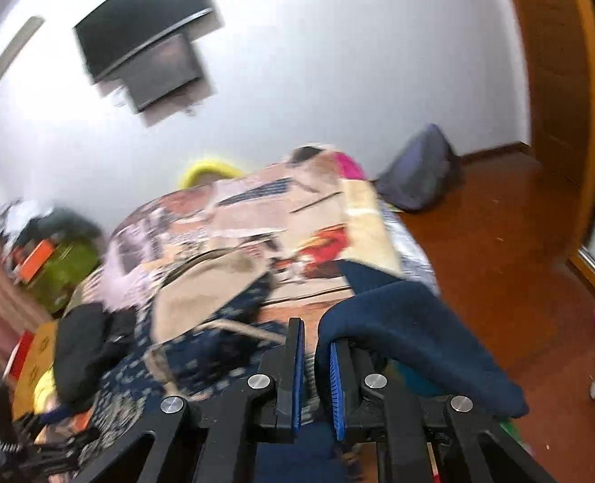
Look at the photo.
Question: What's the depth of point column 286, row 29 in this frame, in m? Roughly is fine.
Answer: 1.07

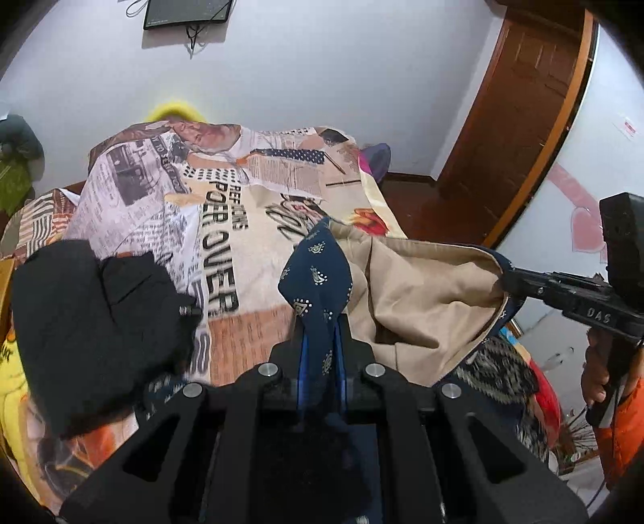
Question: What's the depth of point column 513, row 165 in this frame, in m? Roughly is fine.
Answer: 1.31

